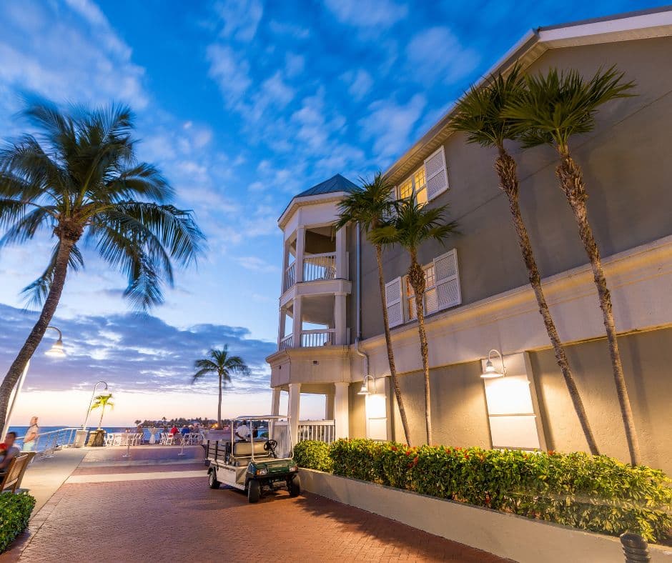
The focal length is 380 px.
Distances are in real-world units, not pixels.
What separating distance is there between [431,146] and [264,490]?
39.7 ft

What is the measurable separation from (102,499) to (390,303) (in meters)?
10.4

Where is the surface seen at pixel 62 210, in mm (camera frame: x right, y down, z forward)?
(-7454, -1939, 10242)

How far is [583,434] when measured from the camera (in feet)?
23.8

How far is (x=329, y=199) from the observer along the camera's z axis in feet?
54.8

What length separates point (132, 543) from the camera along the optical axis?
6.65m

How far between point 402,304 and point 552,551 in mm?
8539

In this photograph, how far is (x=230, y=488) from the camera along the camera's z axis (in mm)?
12312

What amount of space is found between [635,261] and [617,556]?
183 inches

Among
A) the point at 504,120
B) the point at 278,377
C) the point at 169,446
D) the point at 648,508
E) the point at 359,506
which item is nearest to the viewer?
the point at 648,508

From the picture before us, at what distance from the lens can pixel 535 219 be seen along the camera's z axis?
891cm

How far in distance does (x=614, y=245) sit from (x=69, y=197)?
1302 cm

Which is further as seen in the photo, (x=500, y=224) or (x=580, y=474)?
(x=500, y=224)

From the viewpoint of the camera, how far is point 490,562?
5516 millimetres

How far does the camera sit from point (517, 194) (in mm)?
8680

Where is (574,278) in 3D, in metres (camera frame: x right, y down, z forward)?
(4.75, -0.06, 7.49)

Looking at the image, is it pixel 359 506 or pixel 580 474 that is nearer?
pixel 580 474

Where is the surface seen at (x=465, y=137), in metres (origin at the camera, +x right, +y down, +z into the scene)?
(3.90, -4.33, 11.30)

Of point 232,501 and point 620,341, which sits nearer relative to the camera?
point 620,341

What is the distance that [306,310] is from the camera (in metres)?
18.7

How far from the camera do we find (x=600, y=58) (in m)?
8.11

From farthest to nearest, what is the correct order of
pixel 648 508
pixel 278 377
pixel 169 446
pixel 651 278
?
pixel 169 446 → pixel 278 377 → pixel 651 278 → pixel 648 508

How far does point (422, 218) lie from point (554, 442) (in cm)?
608
